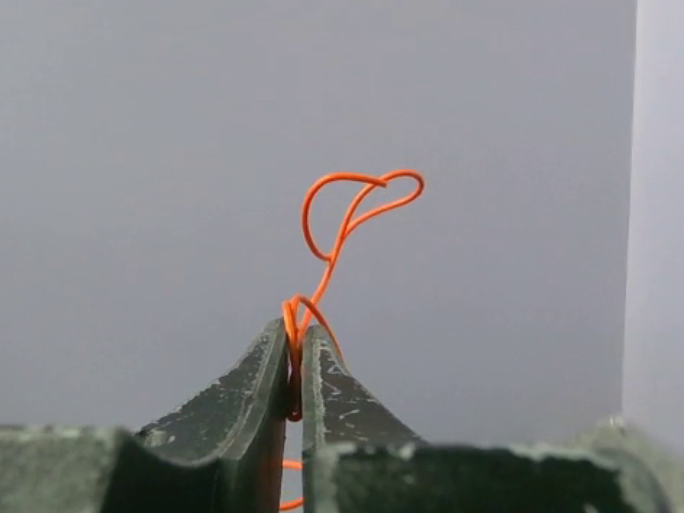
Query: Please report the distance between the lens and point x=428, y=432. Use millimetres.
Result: 915 mm
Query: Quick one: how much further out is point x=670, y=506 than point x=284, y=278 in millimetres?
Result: 148 mm
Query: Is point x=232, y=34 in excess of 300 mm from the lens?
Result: yep
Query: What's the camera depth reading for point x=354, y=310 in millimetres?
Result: 793 mm
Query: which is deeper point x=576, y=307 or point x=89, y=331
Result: point x=576, y=307
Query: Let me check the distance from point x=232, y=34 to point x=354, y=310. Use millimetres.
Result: 389 mm
